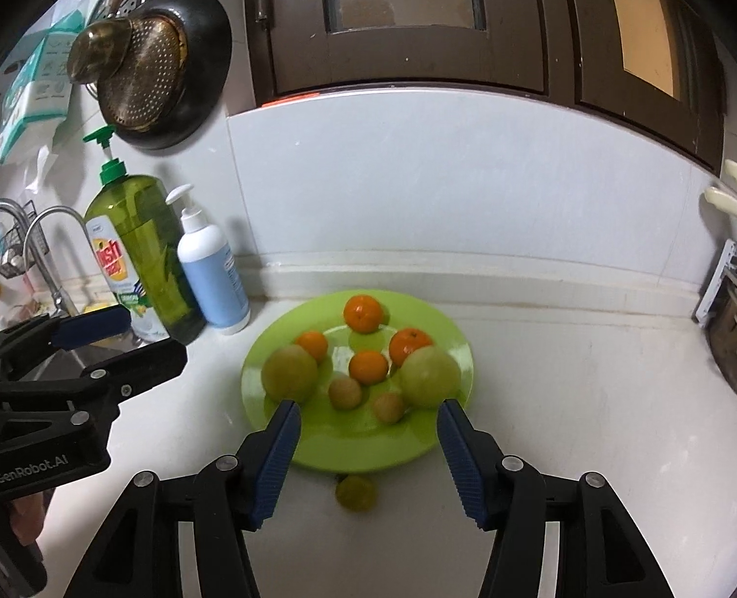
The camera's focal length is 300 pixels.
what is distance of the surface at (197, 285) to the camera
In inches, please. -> Approx. 11.6 inches.
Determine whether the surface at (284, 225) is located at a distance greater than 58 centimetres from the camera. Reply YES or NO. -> NO.
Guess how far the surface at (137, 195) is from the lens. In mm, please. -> Approx. 237 millimetres.
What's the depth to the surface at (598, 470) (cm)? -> Approx. 16.7 centimetres.
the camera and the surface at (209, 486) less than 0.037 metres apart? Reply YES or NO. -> NO.
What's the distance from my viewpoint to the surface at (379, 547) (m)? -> Approx. 0.152 metres.
